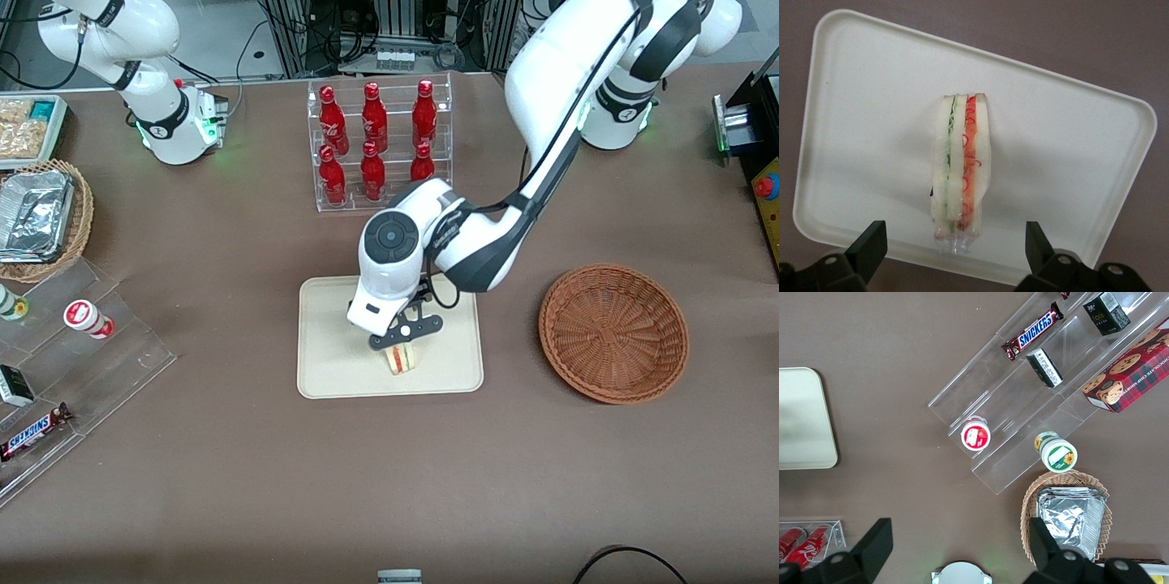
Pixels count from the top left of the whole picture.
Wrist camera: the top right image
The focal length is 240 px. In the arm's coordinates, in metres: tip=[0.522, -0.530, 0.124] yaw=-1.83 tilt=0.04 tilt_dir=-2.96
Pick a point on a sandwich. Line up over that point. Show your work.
Sandwich: pixel (959, 167)
Spot straight below the gripper: (959, 210)
Offset right in the image ~ 0.000 m
Offset up in the image ~ 0.027 m
Image right, in the arm's axes = (cos(yaw), sin(yaw)) = (cos(-1.83), sin(-1.83)) = (-0.256, -0.967)
Image up, in the arm's axes = (-sin(yaw), cos(yaw)) = (0.967, -0.256)
Move = offset right * image right + offset up * image up = 0.000 * (-0.256, -0.967) + 0.027 * (0.967, -0.256) = (0.026, -0.007) m
Target = tip + move = (0.522, -0.530) + (0.026, -0.007) = (0.548, -0.537) m
Length of the move = sqrt(0.026**2 + (-0.007)**2) = 0.027 m
Already lined up (within 0.02 m)? 0.027 >= 0.02, so no
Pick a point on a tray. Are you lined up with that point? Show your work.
Tray: pixel (1071, 158)
Spot straight below the gripper: (959, 210)
Offset right in the image ~ 0.129 m
Offset up in the image ~ 0.016 m
Image right, in the arm's axes = (cos(yaw), sin(yaw)) = (cos(-1.83), sin(-1.83)) = (-0.256, -0.967)
Image up, in the arm's axes = (-sin(yaw), cos(yaw)) = (0.967, -0.256)
Move = offset right * image right + offset up * image up = 0.129 * (-0.256, -0.967) + 0.016 * (0.967, -0.256) = (-0.018, -0.129) m
Target = tip + move = (0.522, -0.530) + (-0.018, -0.129) = (0.504, -0.659) m
Length of the move = sqrt((-0.018)**2 + (-0.129)**2) = 0.130 m
Lined up (within 0.02 m)? 0.130 >= 0.02, so no
